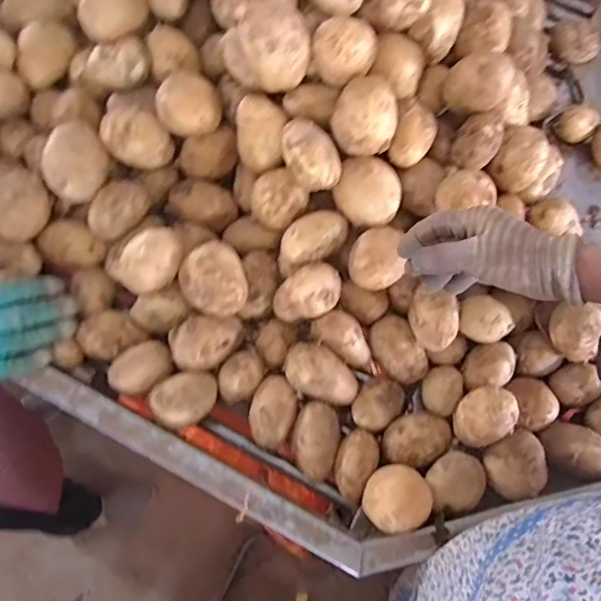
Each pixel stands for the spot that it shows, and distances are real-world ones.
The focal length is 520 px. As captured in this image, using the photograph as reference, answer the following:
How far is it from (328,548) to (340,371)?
0.551ft

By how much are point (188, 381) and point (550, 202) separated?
448 mm

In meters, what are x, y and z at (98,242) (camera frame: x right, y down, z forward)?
(-0.226, -0.067, 0.628)

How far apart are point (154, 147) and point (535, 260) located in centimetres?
42.6

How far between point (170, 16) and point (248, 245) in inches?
10.76

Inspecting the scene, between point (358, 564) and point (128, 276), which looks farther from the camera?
point (128, 276)

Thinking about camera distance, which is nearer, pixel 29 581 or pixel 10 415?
pixel 10 415

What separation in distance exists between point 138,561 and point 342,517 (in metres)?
1.030

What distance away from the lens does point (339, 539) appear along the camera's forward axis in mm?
493

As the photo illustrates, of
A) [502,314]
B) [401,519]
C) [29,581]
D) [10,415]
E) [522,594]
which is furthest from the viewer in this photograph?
[29,581]

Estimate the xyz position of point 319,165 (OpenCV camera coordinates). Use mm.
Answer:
(21, -133, 518)

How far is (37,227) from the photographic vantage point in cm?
62.0

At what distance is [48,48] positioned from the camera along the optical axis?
66.8 cm

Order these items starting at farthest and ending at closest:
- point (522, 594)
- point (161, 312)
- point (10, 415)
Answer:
1. point (10, 415)
2. point (161, 312)
3. point (522, 594)

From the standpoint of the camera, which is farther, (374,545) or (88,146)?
(88,146)

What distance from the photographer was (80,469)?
1360mm

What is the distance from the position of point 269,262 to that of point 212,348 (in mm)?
118

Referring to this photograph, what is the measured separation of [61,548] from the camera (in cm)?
144.7

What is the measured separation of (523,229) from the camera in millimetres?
381

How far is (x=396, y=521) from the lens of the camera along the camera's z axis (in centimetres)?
47.2

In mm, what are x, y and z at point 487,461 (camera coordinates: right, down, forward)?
(191, 164, 514)

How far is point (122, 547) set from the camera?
1404 mm

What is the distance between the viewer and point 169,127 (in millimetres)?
589
